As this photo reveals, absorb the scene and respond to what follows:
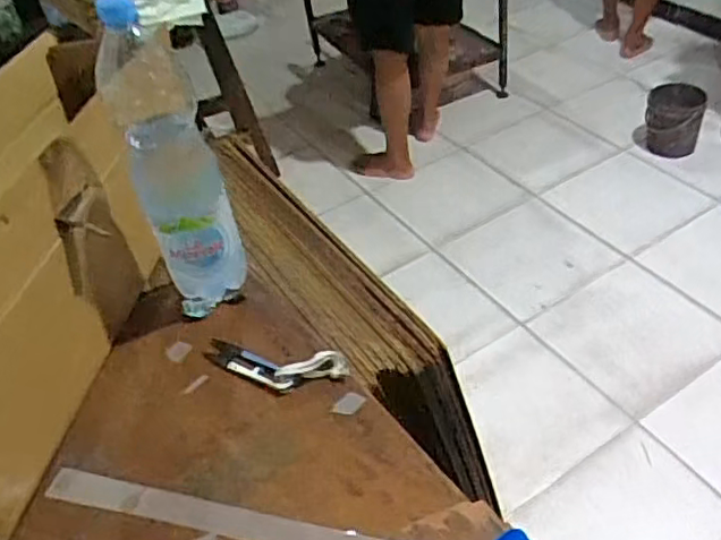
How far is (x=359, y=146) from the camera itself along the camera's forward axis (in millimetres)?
2618

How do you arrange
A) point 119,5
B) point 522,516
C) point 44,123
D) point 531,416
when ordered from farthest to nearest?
point 531,416 > point 522,516 > point 44,123 > point 119,5

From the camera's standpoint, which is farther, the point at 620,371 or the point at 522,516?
the point at 620,371

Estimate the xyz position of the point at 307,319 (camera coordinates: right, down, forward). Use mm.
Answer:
(-58, 57, 803)

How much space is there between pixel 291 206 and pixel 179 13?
1015 millimetres

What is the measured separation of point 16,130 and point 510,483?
1149mm

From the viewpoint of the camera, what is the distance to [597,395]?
160.3 centimetres

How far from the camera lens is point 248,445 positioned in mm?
678

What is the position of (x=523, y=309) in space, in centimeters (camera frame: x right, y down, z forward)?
(44.1, 10.8, 184.5)

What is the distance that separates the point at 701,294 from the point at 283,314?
4.576 feet

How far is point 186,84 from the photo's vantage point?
0.746 metres

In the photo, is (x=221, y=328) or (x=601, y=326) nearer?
(x=221, y=328)

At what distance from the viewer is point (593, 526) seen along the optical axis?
4.491 feet

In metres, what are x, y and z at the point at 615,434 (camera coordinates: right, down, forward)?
(0.572, 0.370, 1.514)

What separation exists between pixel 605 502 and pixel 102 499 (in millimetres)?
1085

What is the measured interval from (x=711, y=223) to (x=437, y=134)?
990mm

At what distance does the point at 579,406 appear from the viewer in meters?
1.582

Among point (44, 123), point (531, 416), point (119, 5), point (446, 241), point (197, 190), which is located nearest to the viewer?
point (119, 5)

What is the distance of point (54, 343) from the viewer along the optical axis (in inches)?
28.85

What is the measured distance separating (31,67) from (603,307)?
141.3 centimetres

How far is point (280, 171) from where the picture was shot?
2.495 metres

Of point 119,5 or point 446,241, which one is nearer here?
point 119,5

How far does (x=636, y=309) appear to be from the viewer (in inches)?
69.59
